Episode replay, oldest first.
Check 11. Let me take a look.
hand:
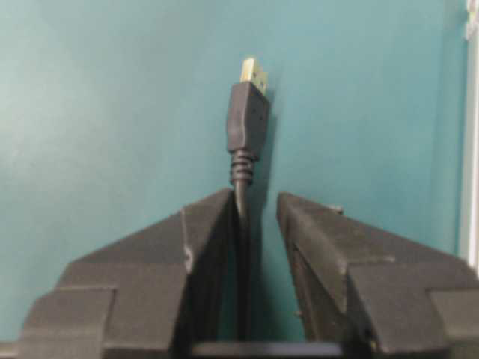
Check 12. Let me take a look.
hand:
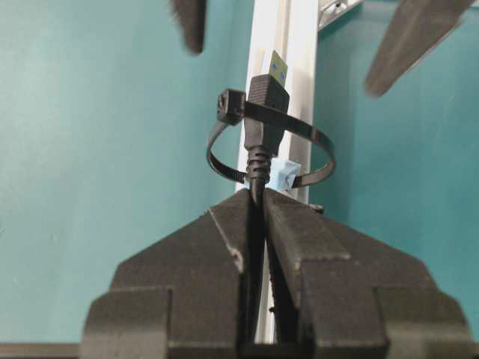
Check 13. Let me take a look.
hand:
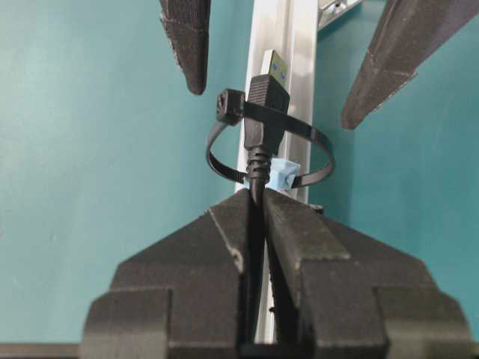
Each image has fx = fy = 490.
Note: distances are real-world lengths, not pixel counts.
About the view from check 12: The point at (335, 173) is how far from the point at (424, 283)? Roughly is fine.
I'd say 15 centimetres.
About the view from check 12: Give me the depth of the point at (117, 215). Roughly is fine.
About 21 centimetres.
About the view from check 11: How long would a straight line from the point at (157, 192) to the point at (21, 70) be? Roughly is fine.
Looks like 7 centimetres.
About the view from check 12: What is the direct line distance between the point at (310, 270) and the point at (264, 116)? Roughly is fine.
About 7 centimetres.
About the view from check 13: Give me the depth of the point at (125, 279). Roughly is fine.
8 centimetres.
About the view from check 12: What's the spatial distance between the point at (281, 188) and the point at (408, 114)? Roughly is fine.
I'd say 9 centimetres.
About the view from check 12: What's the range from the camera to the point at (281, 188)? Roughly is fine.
That's 19 centimetres.
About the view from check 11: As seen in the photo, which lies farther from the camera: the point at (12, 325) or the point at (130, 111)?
the point at (130, 111)
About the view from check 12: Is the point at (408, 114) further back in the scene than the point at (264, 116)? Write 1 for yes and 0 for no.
1
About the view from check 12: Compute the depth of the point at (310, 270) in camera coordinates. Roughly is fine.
8 centimetres.
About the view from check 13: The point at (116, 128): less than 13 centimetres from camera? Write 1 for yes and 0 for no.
0
